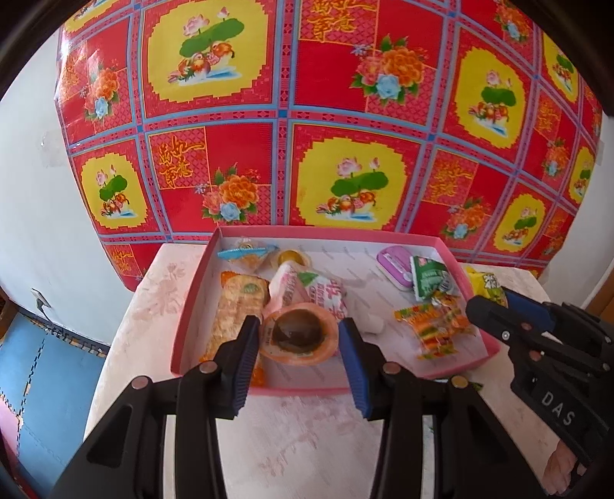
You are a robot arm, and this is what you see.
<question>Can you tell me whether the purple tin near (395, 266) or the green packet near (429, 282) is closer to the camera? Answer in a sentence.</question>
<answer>From the camera's viewpoint, the closer of the purple tin near (395, 266) and the green packet near (429, 282) is the green packet.</answer>
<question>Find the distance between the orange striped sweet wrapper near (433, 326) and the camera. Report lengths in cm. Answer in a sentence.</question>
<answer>Along the camera's viewing axis, the orange striped sweet wrapper near (433, 326) is 18.2 cm out.</answer>
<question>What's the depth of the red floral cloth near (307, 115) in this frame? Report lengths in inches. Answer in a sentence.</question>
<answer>Seen from the camera, the red floral cloth near (307, 115) lies at a depth of 7.1 in.</answer>
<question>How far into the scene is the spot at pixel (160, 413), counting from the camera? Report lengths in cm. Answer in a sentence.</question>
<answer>The z-distance from the camera to the spot at pixel (160, 413) is 6.0 cm.</answer>
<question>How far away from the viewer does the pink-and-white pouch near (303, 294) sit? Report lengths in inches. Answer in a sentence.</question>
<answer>From where the picture was taken, the pink-and-white pouch near (303, 294) is about 7.3 in away.</answer>
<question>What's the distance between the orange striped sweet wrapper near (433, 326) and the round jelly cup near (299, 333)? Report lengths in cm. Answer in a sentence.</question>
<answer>The estimated distance from the round jelly cup near (299, 333) to the orange striped sweet wrapper near (433, 326) is 14.0 cm.</answer>
